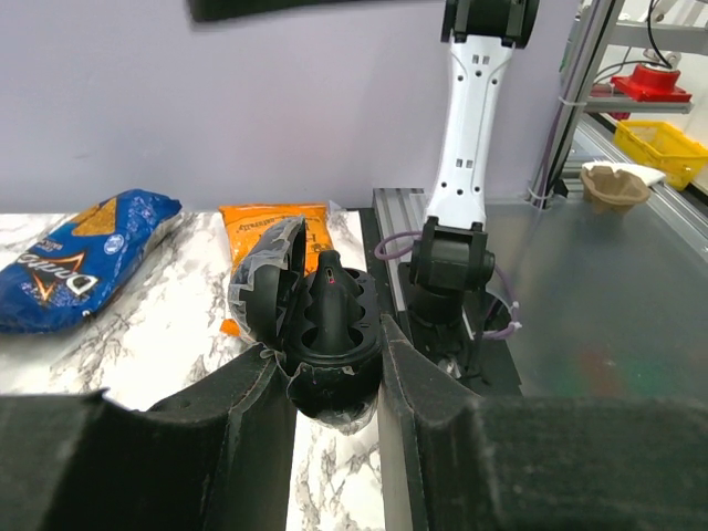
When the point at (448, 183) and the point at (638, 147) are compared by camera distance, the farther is the point at (638, 147).
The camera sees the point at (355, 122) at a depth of 69.5cm.
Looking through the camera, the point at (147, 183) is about 73.7cm away.
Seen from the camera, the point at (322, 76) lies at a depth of 64.4cm.
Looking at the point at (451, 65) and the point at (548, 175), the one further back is the point at (548, 175).
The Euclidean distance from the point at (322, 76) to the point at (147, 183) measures 34.9cm.
